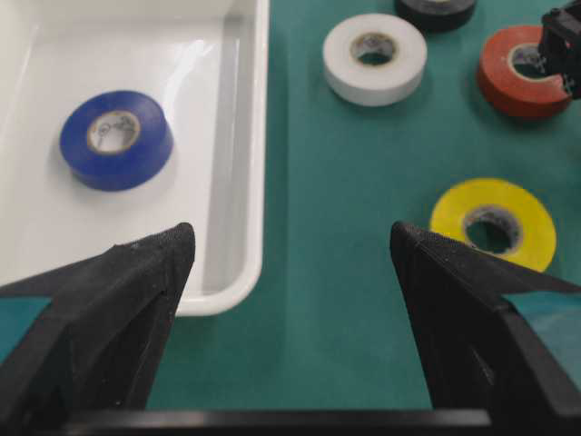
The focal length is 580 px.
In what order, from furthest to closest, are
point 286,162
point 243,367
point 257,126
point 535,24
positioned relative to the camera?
point 535,24 → point 286,162 → point 257,126 → point 243,367

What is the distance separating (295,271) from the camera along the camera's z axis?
1.211ft

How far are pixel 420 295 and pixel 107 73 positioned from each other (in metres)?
0.40

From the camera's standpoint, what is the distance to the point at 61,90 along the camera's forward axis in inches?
17.99

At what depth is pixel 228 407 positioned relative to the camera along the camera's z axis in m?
0.33

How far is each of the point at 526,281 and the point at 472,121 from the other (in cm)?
34.3

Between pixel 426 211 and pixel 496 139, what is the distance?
0.08 metres

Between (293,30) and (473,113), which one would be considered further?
(293,30)

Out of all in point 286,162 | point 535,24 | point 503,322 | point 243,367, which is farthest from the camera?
point 535,24

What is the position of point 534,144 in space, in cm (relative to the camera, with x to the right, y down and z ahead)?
(17.7, -4.9, 40.4)

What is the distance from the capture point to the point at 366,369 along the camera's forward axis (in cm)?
33.6

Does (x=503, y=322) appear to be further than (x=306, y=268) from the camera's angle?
No

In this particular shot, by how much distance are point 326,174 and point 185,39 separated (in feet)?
0.57

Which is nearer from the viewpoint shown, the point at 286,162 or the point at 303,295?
the point at 303,295

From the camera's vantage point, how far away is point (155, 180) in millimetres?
408

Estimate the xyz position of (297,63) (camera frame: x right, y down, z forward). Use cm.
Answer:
(1.3, -11.9, 45.4)

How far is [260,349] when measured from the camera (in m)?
0.35

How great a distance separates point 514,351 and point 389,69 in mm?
366

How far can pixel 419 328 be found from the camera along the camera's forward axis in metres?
0.14

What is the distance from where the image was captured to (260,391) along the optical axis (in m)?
0.33

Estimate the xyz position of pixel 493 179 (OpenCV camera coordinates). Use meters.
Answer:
(0.136, -0.022, 0.371)

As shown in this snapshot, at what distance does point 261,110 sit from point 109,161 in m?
0.11

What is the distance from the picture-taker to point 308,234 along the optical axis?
1.250 ft
